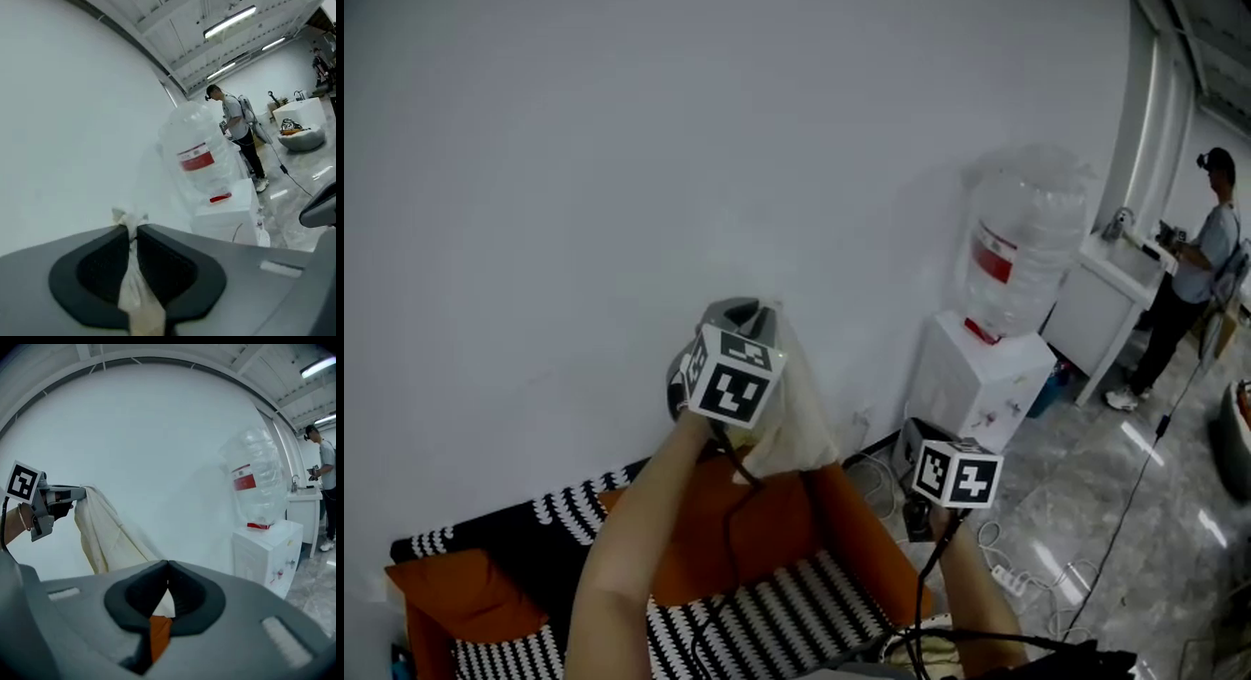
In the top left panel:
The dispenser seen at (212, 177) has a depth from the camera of 0.65 meters.
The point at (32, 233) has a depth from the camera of 0.16 meters.
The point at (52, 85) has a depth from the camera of 0.28 meters.
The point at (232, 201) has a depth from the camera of 0.66 meters.
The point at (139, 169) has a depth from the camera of 0.55 meters.
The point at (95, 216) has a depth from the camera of 0.30 meters.
